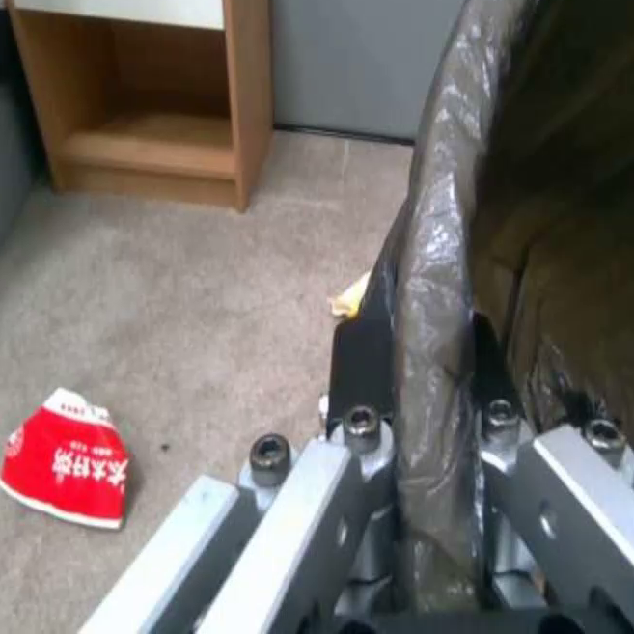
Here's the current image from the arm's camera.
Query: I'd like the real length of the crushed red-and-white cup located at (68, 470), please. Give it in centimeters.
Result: 15 cm
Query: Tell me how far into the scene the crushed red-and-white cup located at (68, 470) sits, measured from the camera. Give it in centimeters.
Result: 55 cm
